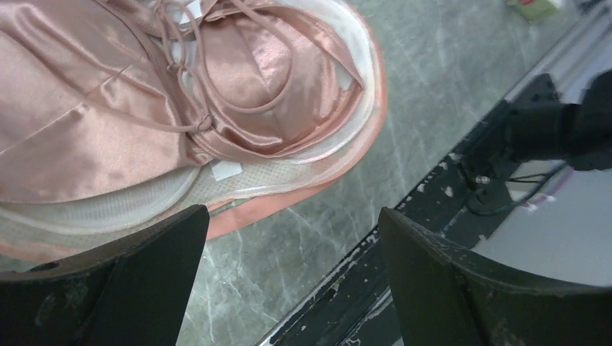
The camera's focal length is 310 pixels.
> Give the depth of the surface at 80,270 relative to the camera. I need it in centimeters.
The surface at 80,270 sits about 7.0 centimeters away.
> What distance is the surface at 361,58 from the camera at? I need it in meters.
Maybe 0.273 meters.
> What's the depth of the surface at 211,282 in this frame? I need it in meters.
The camera is 0.262 meters from the surface at 211,282.
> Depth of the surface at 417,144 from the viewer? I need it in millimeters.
341 millimeters or so.
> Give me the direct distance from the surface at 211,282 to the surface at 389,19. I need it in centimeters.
approx 30.8 centimeters
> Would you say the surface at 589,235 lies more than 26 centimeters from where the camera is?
Yes
